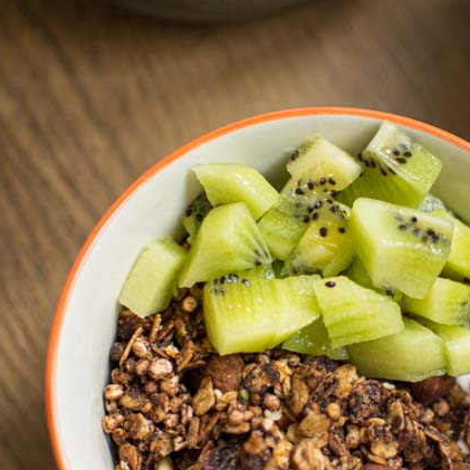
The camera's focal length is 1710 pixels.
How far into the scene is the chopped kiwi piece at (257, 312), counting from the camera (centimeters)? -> Roughly 33.1 cm.
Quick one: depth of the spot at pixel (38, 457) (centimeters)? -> Roughly 37.0 cm.
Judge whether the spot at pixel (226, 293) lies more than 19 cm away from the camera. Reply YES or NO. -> YES.
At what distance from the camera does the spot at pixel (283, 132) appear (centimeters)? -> Roughly 34.5 cm.
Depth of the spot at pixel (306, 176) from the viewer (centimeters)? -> Roughly 34.6 cm.
